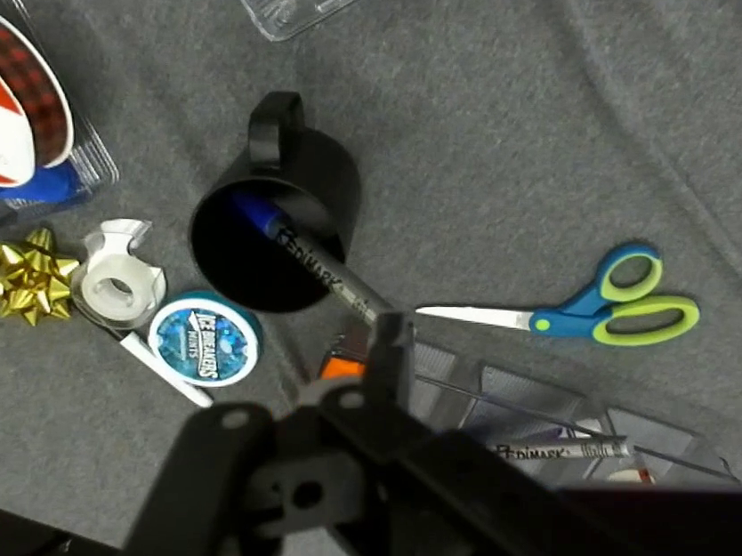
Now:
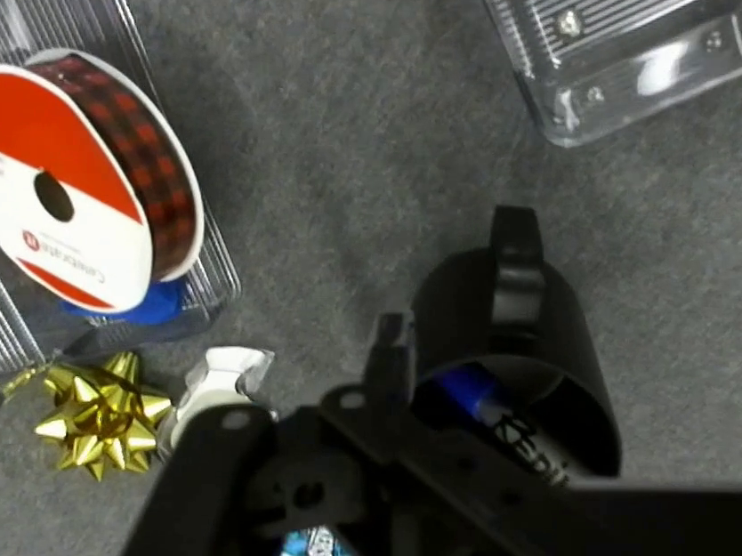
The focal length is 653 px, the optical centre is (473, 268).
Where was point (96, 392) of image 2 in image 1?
[21, 257]
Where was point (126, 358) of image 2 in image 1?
[42, 233]
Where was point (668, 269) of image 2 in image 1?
[422, 137]
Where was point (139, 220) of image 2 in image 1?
[20, 113]
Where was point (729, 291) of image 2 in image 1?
[467, 150]
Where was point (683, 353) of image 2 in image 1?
[446, 199]
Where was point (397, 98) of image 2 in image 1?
[204, 22]
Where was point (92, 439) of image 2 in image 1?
[24, 292]
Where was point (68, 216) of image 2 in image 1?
out of view
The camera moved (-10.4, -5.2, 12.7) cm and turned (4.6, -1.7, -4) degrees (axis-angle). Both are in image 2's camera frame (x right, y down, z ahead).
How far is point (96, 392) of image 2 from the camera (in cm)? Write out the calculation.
Match in image 1: (21, 257)
Lens distortion: small
Corrected for the turn = (21, 257) rotated by (-4.6, 1.7, 4) degrees = (49, 279)
Disparity in y = 279 - 392 = -113 px
Pixels from centre = 279 - 268 = 11 px
Depth = (focal length * move down - pixels from centre * move ahead) / disparity = (653 * (-5.2) - 11 * 12.7) / (-113) = (-3395.6 - 139.7) / (-113) = -3535.3 / (-113) = 31.3 cm
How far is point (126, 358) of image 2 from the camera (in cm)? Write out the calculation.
Match in image 1: (42, 233)
Lens distortion: small
Corrected for the turn = (42, 233) rotated by (-4.6, 1.7, 4) degrees = (72, 257)
Disparity in y = 257 - 358 = -101 px
Pixels from centre = 257 - 268 = -11 px
Depth = (focal length * move down - pixels from centre * move ahead) / disparity = (653 * (-5.2) - (-11) * 12.7) / (-101) = (-3395.6 - (-139.7)) / (-101) = -3255.9 / (-101) = 32.2 cm
